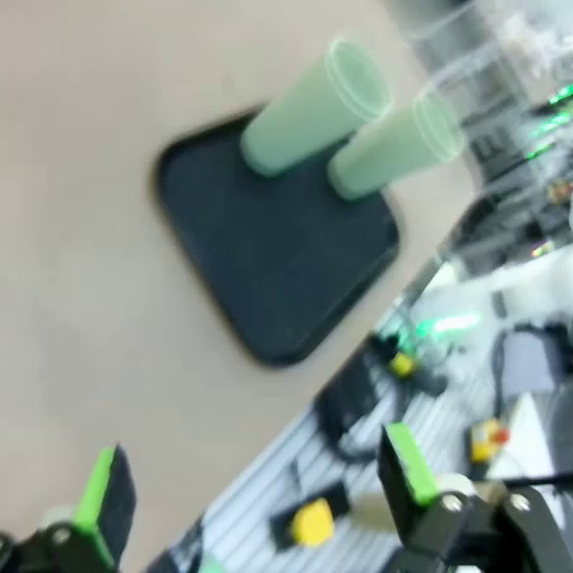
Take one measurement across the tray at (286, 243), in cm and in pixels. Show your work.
Physical size ≈ 26.1 cm
Edges: (220, 123), (342, 318)
Size in the image = √((342 - 220)² + (318 - 123)²) = 230 px
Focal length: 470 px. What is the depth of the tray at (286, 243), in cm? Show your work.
Distance = focal length · physical size / size in the image = 470 · 26.1 / 230 = 53.3 cm
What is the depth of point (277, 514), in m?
0.59
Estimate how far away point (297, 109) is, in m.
0.45
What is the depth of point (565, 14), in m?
2.95
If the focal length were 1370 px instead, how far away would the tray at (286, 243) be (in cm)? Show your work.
Distance = focal length · physical size / size in the image = 1370 · 26.1 / 230 = 155.5 cm
